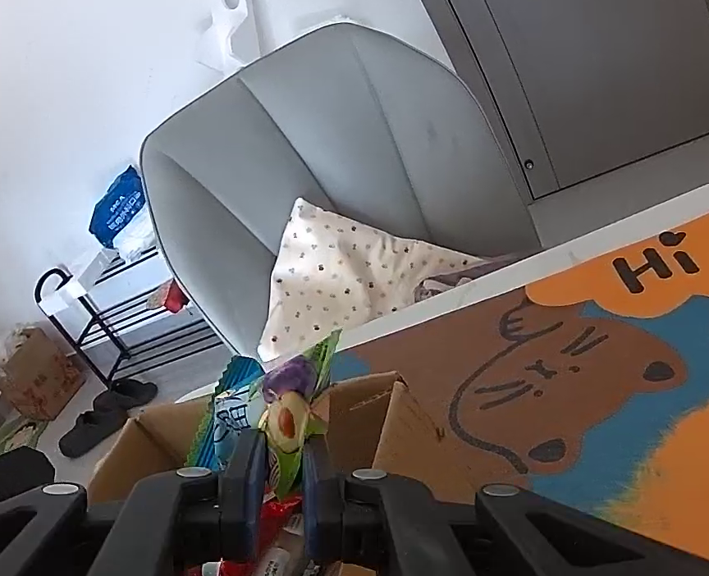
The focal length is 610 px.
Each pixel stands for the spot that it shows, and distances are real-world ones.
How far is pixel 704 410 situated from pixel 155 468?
27.4 cm

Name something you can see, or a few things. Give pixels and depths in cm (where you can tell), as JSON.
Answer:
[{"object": "green snack packet", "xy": [294, 414], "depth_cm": 13.3}, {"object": "cardboard box", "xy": [380, 414]}]

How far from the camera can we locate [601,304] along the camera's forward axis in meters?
0.352

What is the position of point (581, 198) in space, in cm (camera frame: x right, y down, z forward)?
(69.8, -27.1, 177.7)

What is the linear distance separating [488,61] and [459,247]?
3.353 feet

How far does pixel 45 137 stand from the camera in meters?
1.856

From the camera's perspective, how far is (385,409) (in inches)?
9.25

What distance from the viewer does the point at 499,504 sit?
0.087 meters

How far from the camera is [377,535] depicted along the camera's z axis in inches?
3.58

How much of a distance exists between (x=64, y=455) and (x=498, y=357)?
6.545 feet

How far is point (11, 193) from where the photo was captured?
1.986 meters

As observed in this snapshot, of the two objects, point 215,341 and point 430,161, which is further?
point 215,341

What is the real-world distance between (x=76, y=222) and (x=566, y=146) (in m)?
1.684

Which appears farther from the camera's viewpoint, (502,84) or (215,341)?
(215,341)

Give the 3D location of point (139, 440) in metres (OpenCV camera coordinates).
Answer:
(-0.106, 0.076, 0.286)

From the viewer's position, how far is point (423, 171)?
2.702 feet

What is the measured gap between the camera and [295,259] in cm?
75.7
